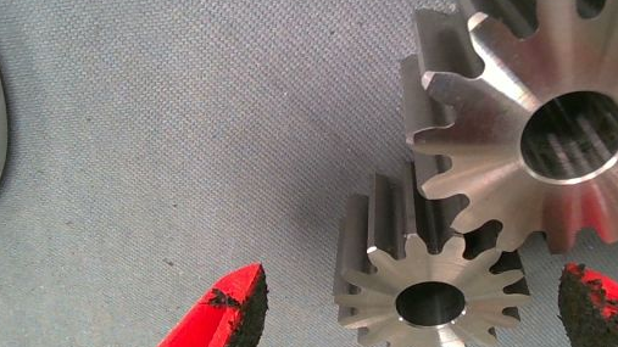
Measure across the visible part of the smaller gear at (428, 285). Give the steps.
Real span ≈ 4.1 cm
Edge pixels: (343, 222), (493, 334)
Apparent span = sqrt((493 - 343)^2 + (334 - 222)^2) = 187 px
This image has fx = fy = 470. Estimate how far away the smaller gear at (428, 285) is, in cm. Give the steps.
Distance = focal length * real span / apparent span = 470 * 4.1 / 187 = 10.3 cm
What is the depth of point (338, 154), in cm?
11.0
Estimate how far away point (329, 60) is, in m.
0.10
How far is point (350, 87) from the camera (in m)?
0.10
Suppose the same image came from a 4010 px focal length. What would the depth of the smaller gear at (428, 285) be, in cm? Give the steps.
Distance = focal length * real span / apparent span = 4010 * 4.1 / 187 = 87.9 cm
